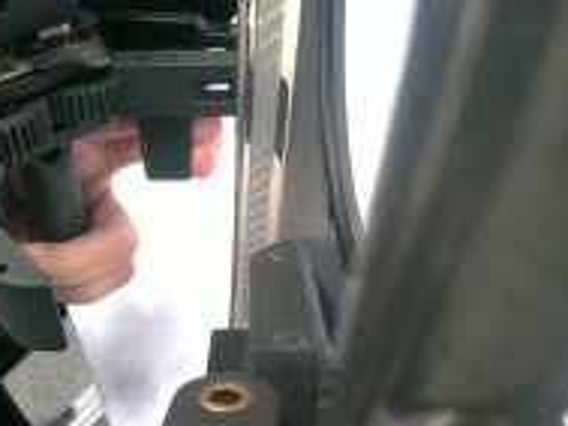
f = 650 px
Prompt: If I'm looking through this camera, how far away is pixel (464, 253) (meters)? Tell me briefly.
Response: The camera is separated from pixel (464, 253) by 0.044 m.

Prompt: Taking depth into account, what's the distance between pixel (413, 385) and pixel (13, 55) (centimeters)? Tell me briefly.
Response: The actual distance between pixel (413, 385) and pixel (13, 55) is close to 18.8 cm.

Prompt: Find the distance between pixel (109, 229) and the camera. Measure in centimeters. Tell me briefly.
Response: Measured from the camera, pixel (109, 229) is 25.2 cm away.

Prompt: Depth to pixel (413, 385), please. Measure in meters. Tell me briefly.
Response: Pixel (413, 385) lies at roughly 0.052 m from the camera.

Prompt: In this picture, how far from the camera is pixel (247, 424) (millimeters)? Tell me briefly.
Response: Along the camera's viewing axis, pixel (247, 424) is 66 mm out.

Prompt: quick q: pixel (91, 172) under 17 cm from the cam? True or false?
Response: False

